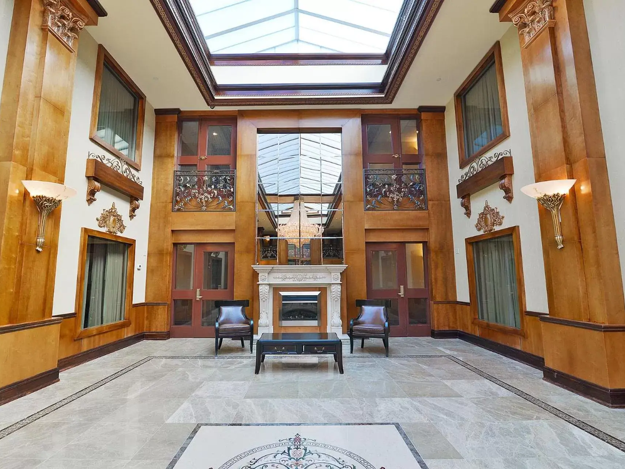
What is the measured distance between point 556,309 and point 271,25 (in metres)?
6.72

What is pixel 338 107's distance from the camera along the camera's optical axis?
24.9ft

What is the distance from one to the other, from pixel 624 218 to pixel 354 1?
5303 mm

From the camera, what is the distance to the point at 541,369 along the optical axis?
4.63 meters

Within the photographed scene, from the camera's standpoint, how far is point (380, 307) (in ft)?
20.1

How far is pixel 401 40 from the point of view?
19.0 feet

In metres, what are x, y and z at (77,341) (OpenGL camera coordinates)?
(-3.51, -1.59, -4.84)

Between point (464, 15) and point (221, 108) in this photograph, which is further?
point (221, 108)

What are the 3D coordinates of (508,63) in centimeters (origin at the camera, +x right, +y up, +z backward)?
(317, 278, -551)

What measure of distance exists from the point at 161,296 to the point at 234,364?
2.97 meters

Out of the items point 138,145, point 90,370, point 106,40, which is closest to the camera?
point 90,370

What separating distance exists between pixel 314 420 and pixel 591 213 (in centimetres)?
356

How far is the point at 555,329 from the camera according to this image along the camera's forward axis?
3.98m

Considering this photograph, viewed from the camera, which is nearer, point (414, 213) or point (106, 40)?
point (106, 40)

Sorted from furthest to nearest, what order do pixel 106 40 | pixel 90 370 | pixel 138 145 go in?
pixel 138 145 > pixel 106 40 > pixel 90 370

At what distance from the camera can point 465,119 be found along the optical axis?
278 inches

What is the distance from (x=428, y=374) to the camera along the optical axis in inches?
177

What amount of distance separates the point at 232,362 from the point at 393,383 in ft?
7.88

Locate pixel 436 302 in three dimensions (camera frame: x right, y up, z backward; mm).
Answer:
(2629, -1458, -7199)

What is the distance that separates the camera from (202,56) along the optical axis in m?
6.09

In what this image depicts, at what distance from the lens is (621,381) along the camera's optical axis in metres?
3.37

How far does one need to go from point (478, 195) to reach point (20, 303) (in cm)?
715

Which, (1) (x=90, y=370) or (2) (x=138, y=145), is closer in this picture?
(1) (x=90, y=370)
